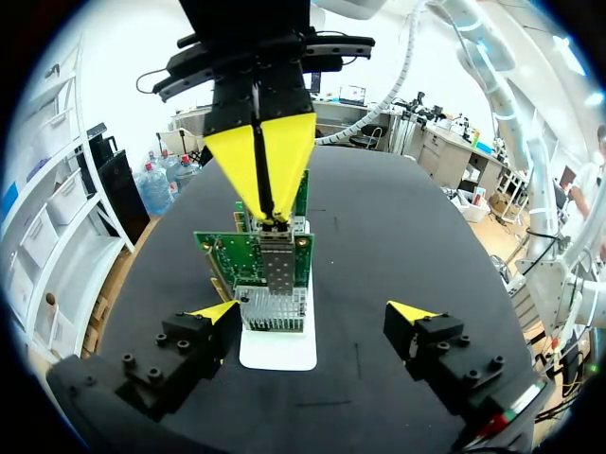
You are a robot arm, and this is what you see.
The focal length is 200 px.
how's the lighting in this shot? bright, with a washed-out background
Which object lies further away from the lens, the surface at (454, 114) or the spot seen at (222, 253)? The surface at (454, 114) is further away.
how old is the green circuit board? can't tell from the photo
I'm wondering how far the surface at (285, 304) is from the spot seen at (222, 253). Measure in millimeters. Close to 60 millimetres.
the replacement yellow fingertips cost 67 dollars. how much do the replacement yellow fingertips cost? 67 dollars
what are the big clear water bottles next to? they're on the floor next to a black cabinet-like thing, near the white shelves.
